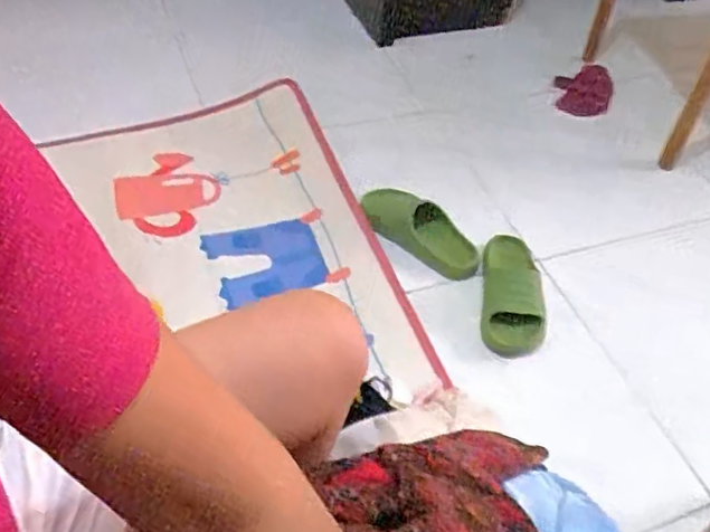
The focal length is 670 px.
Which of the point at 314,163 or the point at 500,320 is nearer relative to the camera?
the point at 500,320

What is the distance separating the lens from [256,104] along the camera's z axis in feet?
4.441

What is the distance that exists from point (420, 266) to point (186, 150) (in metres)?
0.526

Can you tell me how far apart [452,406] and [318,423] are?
36.4cm

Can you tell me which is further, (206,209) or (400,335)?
(206,209)

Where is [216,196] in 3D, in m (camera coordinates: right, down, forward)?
(-0.265, -0.134, 1.286)

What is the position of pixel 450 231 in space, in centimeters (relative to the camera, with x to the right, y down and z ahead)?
(16.8, -6.0, 118.7)

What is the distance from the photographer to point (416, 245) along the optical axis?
3.951ft

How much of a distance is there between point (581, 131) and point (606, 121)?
0.058m

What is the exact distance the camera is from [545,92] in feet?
5.072

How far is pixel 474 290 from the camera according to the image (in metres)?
1.150

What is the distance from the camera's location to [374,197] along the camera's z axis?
1.257m

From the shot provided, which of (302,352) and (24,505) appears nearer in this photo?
(24,505)

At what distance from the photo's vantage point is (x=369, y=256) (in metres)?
1.198

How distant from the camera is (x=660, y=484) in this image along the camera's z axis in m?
0.993

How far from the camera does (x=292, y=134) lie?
4.318ft

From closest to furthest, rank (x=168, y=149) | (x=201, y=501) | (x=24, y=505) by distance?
(x=201, y=501), (x=24, y=505), (x=168, y=149)

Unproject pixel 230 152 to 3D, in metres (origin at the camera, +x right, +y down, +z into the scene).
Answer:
(-0.245, -0.224, 1.327)

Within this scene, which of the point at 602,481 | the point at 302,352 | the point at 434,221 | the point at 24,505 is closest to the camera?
the point at 24,505

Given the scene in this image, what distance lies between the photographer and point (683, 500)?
96.0 cm

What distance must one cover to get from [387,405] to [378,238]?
42.2 cm

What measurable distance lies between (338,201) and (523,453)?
60.5cm

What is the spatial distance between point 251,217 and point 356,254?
0.712 feet
